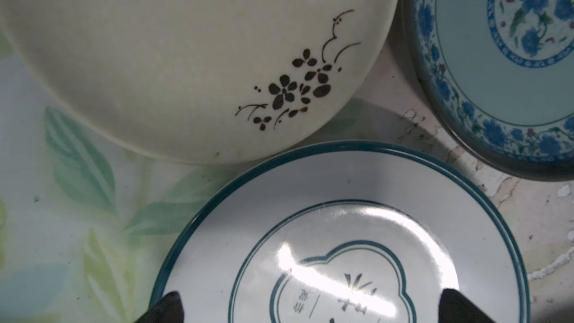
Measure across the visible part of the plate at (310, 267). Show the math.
Real size ≈ 17.2 cm
Opposite edges: (169, 252), (518, 252)
Size in pixels = 518 − 169 = 349 px
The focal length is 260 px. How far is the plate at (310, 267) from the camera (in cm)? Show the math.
Depth = focal length × real size ÷ size in pixels = 260 × 17.2 ÷ 349 = 12.8 cm
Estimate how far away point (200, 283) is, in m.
0.127
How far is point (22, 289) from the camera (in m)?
0.124
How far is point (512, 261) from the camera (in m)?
0.136
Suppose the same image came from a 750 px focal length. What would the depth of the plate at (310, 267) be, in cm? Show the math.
Depth = focal length × real size ÷ size in pixels = 750 × 17.2 ÷ 349 = 37.0 cm
